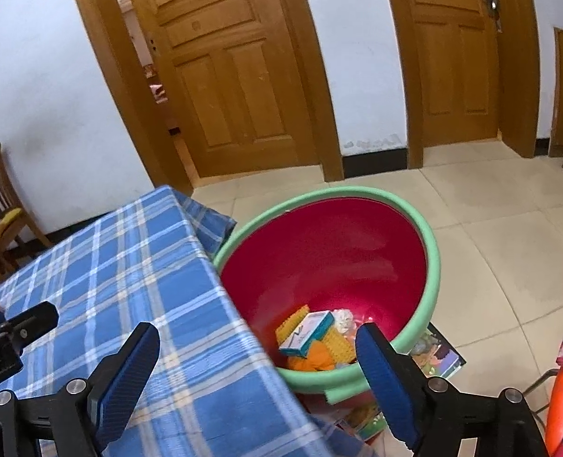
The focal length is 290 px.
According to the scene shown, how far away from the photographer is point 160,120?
142.4 cm

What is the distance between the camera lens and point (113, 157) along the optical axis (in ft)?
4.371

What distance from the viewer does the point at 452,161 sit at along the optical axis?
1399 mm

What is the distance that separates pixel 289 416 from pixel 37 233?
207.1 cm

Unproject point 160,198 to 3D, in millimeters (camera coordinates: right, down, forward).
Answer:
(-204, -53, 456)

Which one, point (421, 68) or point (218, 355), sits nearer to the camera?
point (218, 355)

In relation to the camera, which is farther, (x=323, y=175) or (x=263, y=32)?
(x=323, y=175)

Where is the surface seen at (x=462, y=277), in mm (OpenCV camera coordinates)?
(616, 153, 830)

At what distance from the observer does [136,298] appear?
0.272 meters

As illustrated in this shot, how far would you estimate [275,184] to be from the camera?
1559 millimetres

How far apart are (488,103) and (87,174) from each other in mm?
2508

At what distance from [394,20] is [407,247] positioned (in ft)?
3.913

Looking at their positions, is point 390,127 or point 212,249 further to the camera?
point 390,127

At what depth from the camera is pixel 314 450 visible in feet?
0.436

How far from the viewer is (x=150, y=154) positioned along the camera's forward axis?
1.338 metres

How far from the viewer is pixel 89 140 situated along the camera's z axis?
4.110 feet

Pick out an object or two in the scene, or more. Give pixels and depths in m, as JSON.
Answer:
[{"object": "red basin", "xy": [326, 250], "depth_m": 0.417}]

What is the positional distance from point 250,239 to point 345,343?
211mm
